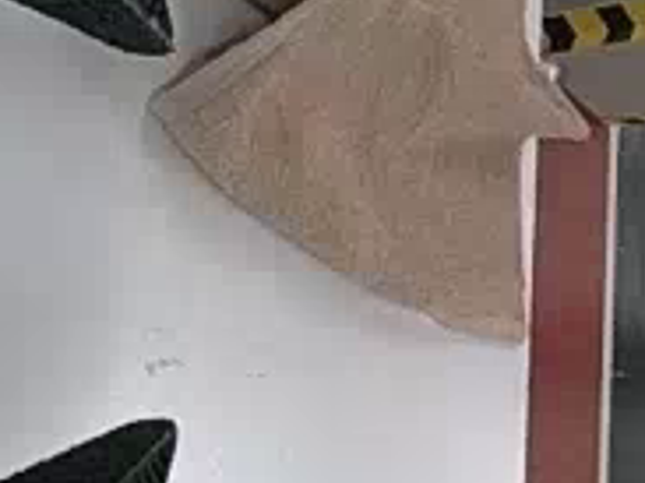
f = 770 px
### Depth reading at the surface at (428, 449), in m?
0.436

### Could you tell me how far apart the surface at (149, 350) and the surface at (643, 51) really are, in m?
2.313

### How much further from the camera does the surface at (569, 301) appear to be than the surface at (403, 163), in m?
2.202

